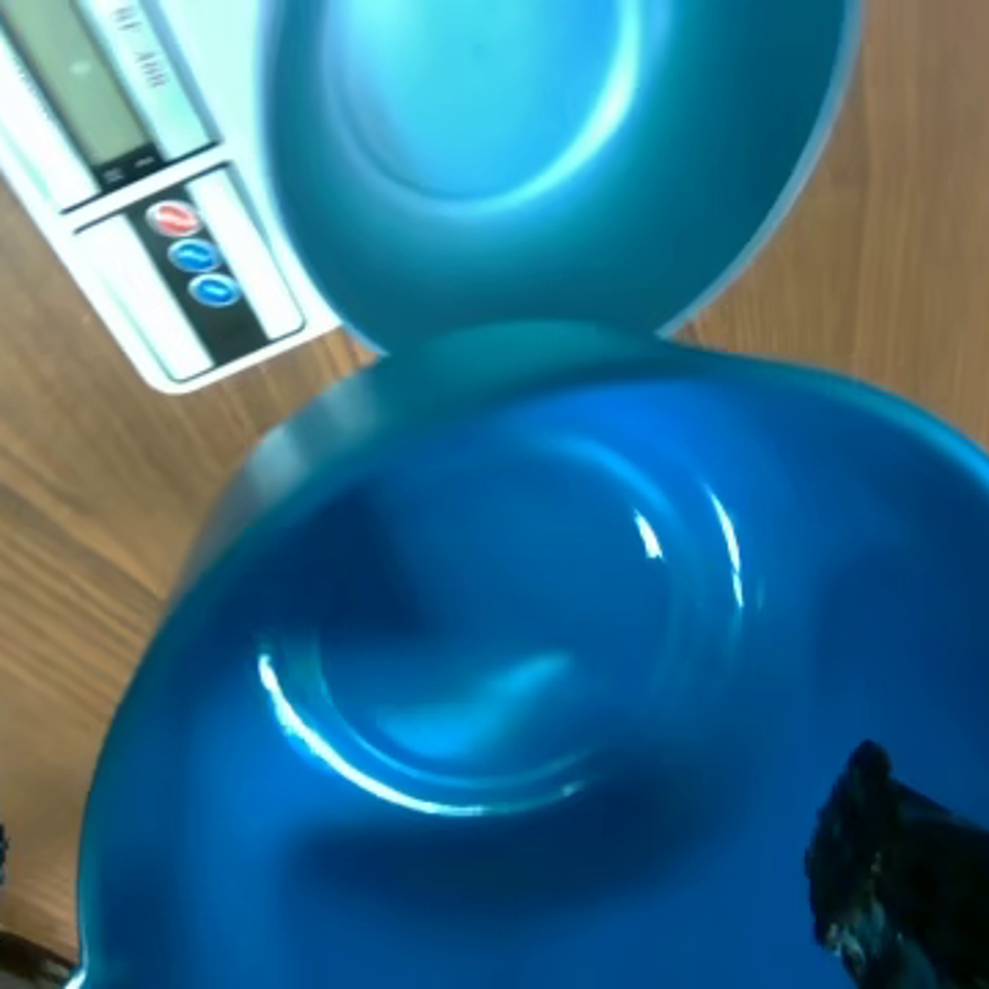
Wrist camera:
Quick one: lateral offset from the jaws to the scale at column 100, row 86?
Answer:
Should be 9.3 cm left.
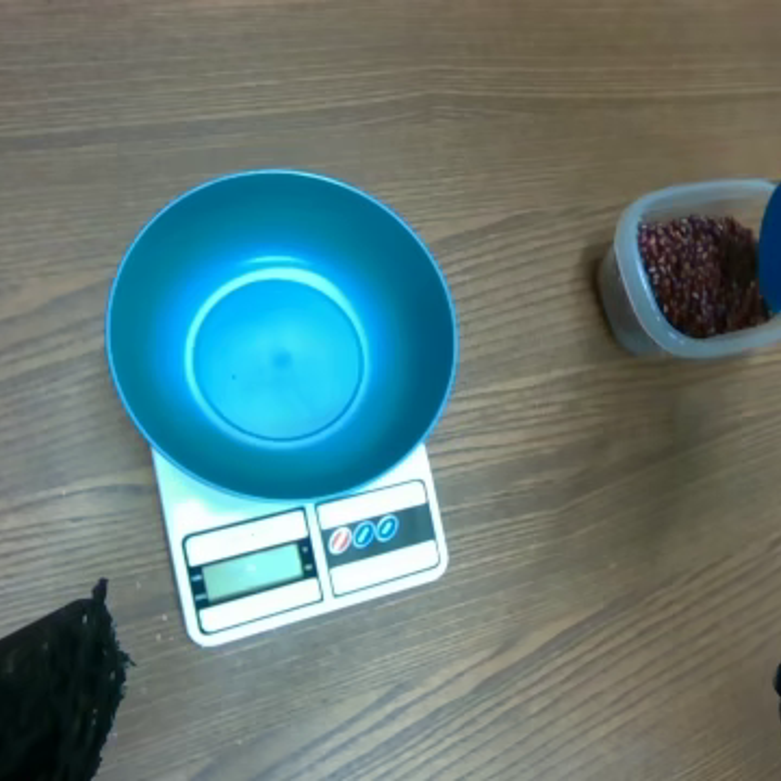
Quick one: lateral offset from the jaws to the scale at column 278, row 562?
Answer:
Should be 10.6 cm left.
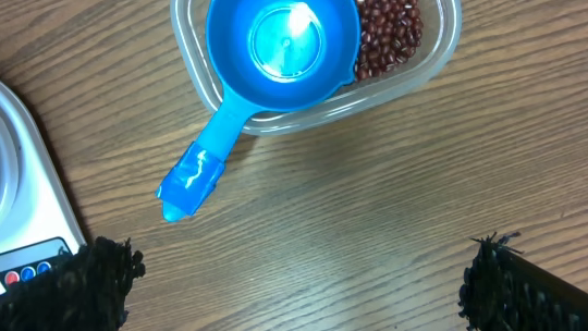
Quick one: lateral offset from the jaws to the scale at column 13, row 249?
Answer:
Should be 23.2 cm left.
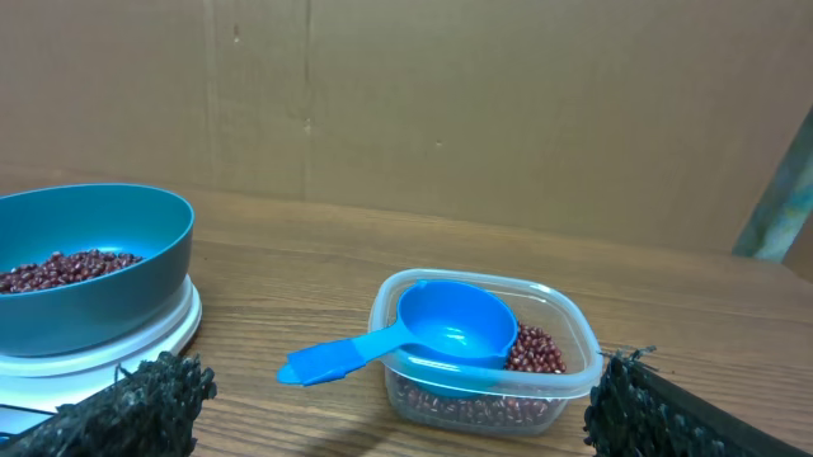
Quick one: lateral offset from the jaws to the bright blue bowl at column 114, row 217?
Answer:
Should be 26.2 cm left.
